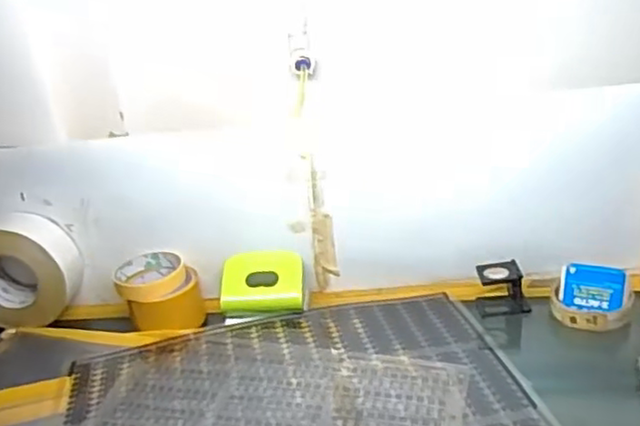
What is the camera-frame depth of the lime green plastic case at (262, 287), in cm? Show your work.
Edge pixels: (220, 283), (304, 283)
Real size parallel to the image plane: about 9.9 cm
Size in pixels = 304 - 220 = 84 px
Focal length: about 650 px
Distance from the camera = focal length * real size / size in pixels = 650 * 9.9 / 84 = 76.6 cm
